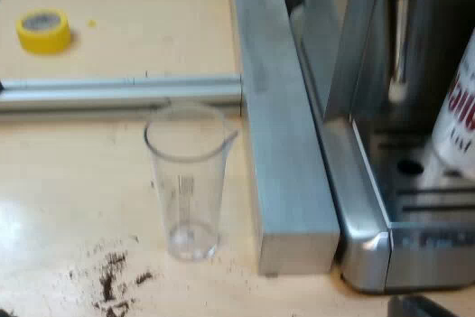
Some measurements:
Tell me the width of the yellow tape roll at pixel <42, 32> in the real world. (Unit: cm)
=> approximately 5.6cm
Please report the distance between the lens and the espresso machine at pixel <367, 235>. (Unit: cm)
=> approximately 35.4cm
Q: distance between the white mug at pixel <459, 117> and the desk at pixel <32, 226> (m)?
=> approximately 0.318m
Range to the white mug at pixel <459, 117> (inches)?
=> approximately 14.3in
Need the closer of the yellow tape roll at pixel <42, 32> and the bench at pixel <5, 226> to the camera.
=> the bench
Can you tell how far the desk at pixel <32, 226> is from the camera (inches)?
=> approximately 17.1in
